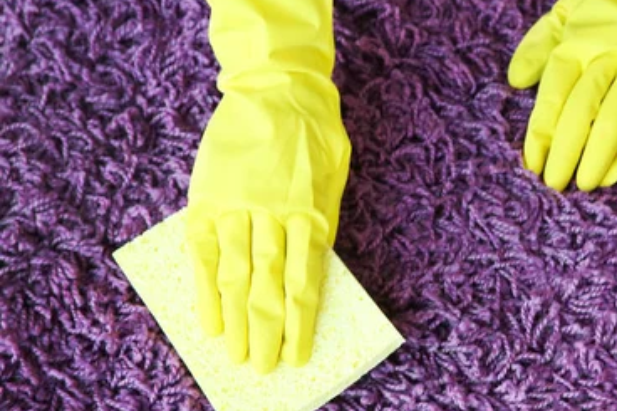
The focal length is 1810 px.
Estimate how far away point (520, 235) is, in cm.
108.5
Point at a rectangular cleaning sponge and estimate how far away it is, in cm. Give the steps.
Pixel: (240, 384)
Endpoints: (116, 260), (354, 381)
Apparent span = √((354 - 116)² + (381 - 260)²) = 267 px
True span ≈ 15.3 cm
Depth = focal length × true span / apparent span = 1810 × 15.3 / 267 = 103.7 cm
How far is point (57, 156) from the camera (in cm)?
113.1
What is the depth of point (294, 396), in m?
1.024
